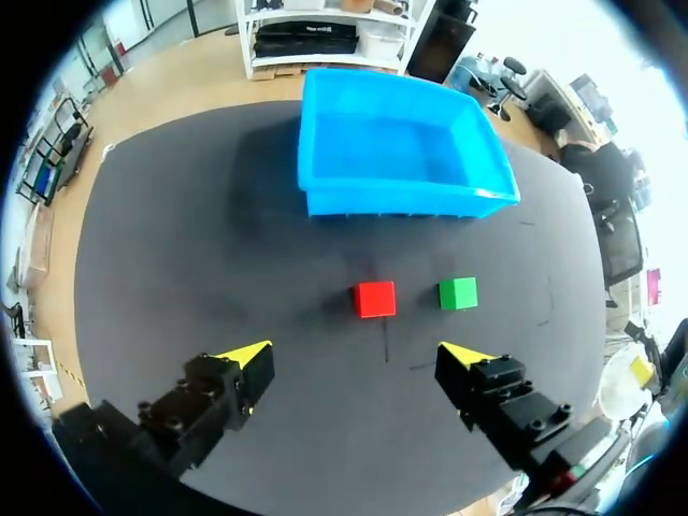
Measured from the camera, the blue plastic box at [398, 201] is 20.1 cm away.
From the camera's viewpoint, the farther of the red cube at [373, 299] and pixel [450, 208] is pixel [450, 208].
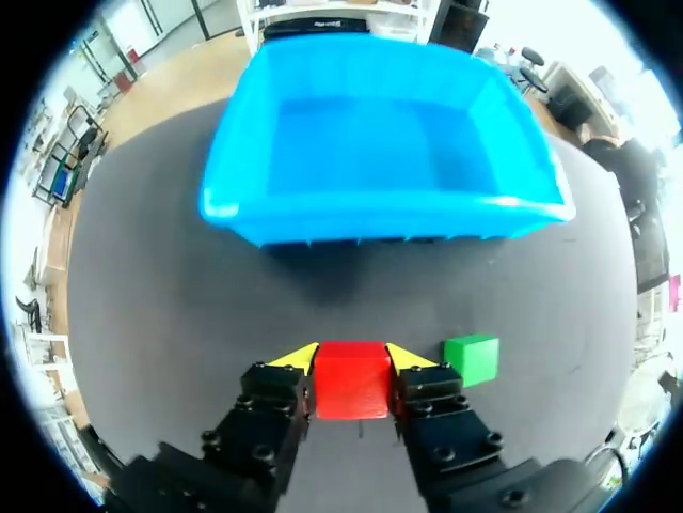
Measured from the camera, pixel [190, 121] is 18.0 cm away.
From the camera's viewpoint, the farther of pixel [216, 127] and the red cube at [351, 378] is pixel [216, 127].
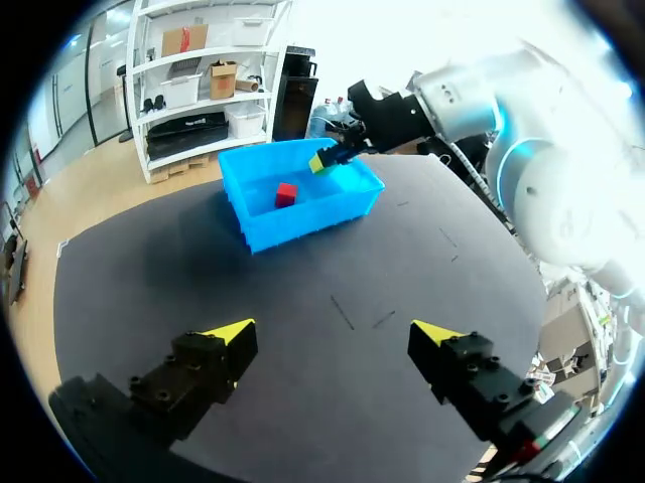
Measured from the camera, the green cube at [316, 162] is 28.4 cm away.
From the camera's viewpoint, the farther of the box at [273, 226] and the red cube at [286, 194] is the red cube.
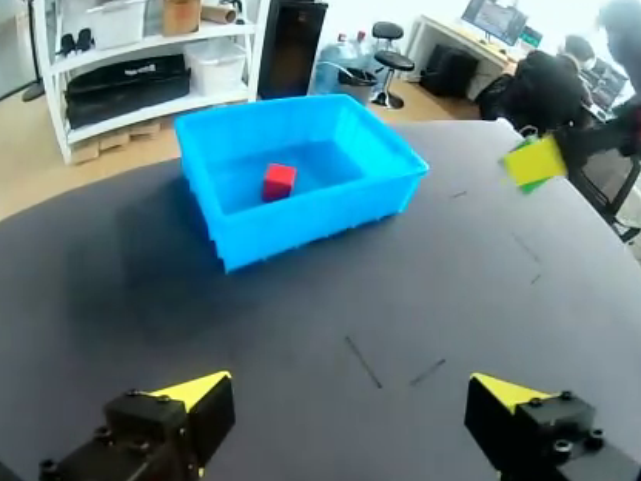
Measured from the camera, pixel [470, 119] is 242.9 cm away.
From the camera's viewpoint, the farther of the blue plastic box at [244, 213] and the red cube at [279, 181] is the red cube.
